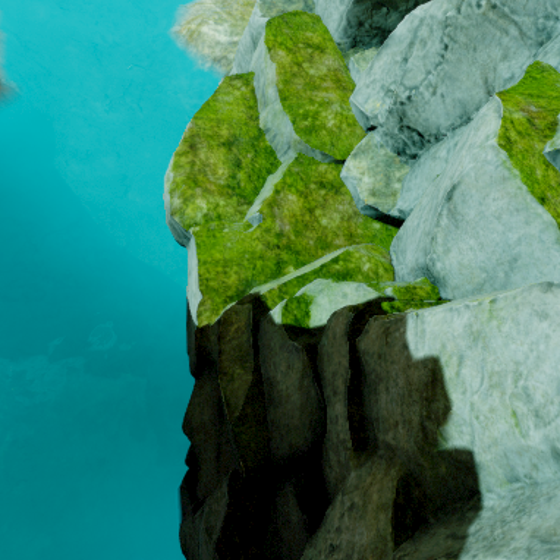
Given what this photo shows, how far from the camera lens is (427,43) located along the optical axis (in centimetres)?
604

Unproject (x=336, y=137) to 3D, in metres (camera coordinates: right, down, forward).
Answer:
(0.98, -2.42, 7.62)

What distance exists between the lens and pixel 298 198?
24.2 ft

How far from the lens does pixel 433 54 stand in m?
6.06

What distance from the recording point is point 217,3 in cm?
1266

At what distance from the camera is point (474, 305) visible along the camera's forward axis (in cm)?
295

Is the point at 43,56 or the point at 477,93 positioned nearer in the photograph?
the point at 477,93

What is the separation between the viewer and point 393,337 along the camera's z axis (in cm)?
371

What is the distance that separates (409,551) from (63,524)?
22.4 feet

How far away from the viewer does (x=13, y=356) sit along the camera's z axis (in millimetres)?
8725

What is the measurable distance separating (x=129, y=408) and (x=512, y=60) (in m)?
8.22

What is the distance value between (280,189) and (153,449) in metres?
4.98

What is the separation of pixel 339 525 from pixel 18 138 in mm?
10177

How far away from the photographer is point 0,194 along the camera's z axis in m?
9.82

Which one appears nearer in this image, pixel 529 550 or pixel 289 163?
pixel 529 550

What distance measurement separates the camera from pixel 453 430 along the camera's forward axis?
302 centimetres

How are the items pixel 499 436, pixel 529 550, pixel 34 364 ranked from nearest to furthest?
pixel 529 550, pixel 499 436, pixel 34 364

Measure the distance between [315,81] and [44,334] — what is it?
6487 mm

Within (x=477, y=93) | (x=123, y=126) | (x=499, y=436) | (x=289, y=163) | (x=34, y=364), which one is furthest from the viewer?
(x=123, y=126)

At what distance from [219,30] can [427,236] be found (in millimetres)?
9911

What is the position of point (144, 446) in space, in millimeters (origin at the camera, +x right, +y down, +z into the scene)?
(-2209, 2780, 8761)

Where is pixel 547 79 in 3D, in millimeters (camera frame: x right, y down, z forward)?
(2825, -2115, 4414)

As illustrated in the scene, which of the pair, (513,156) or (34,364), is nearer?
(513,156)
